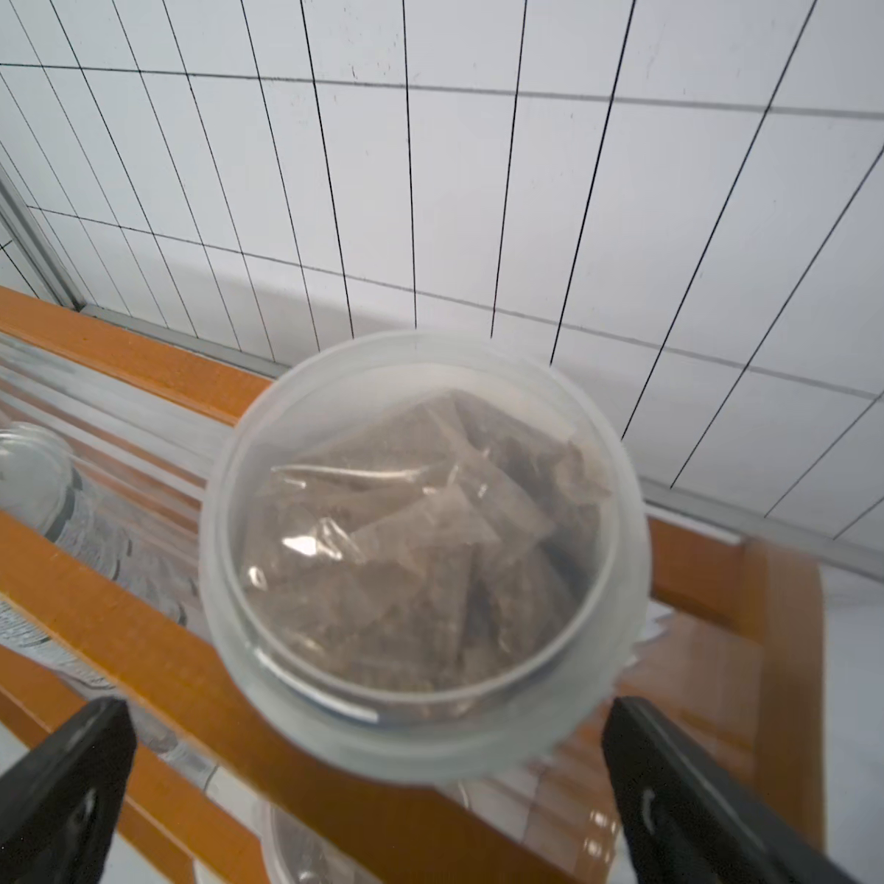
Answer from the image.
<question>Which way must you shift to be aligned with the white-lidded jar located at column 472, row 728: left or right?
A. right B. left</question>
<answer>A</answer>
